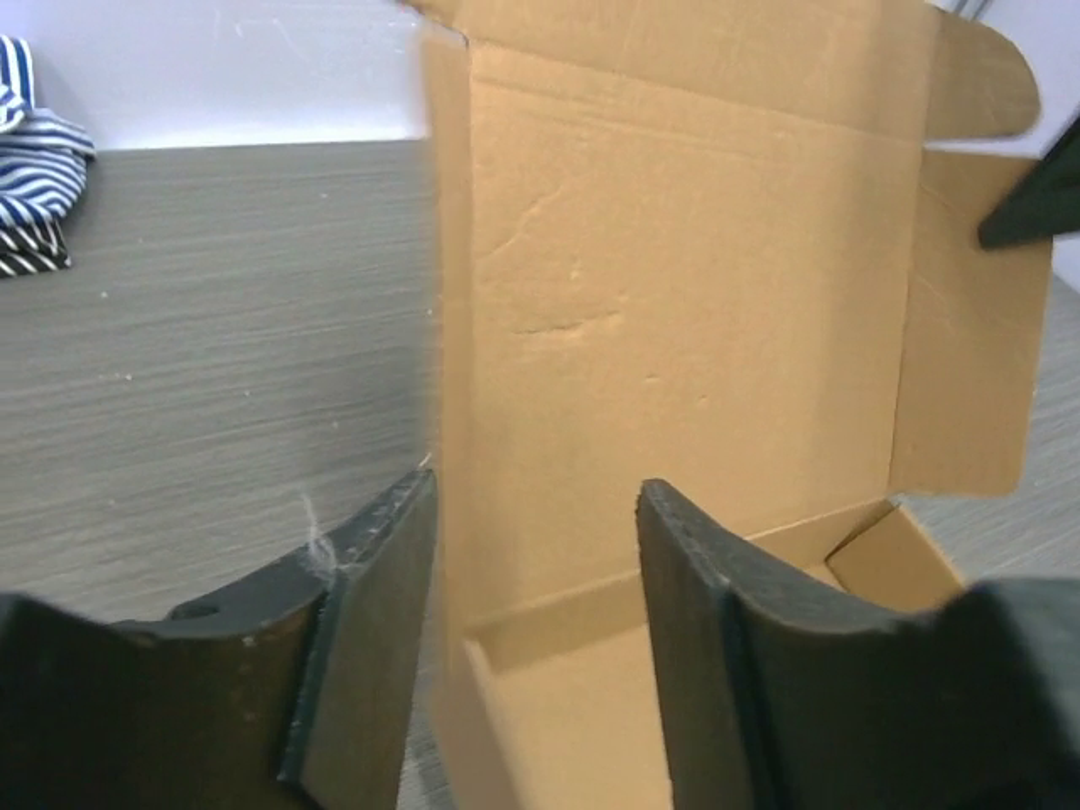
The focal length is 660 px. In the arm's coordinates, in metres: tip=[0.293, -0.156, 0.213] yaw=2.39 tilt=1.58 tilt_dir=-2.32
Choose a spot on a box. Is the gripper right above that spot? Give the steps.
Box: at (721, 287)
Where the gripper would land: (470, 653)
Error right in the image ≈ 0.081 m
Error up in the image ≈ 0.124 m
Image right, in the arm's axes = (cos(yaw), sin(yaw)) = (cos(2.39), sin(2.39)) = (-0.731, 0.683)
Image up, in the arm's axes = (-sin(yaw), cos(yaw)) = (-0.683, -0.731)
Move = error right × image right + error up × image up = 0.081 × (-0.731, 0.683) + 0.124 × (-0.683, -0.731) = (-0.144, -0.035) m
Target = tip + move = (0.293, -0.156) + (-0.144, -0.035) = (0.149, -0.191) m
Distance to move = √((-0.144)² + (-0.035)²) = 0.148 m
Lined up (within 0.02 m)? 0.148 ≥ 0.02, so no
